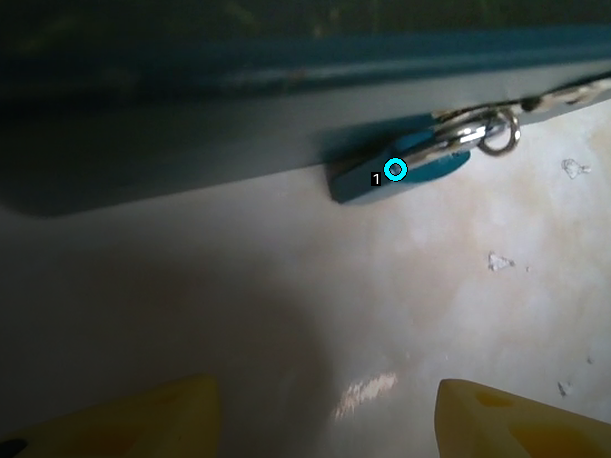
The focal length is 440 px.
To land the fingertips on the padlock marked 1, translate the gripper 0.5 in right, 1.8 in up and 0.7 in forward.
